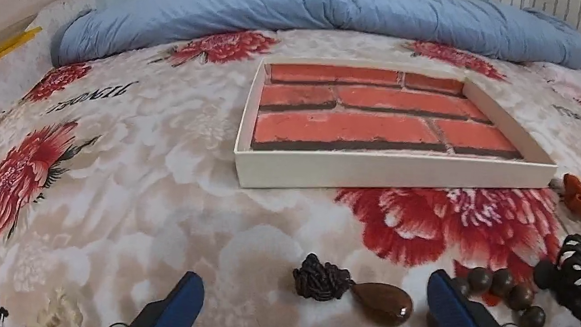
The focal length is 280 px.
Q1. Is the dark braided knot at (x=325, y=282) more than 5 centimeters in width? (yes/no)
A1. No

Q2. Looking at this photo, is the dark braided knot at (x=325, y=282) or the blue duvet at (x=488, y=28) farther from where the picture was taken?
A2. The blue duvet

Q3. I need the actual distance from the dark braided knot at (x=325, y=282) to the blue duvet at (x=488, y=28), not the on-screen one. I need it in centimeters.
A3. 91.5 centimeters

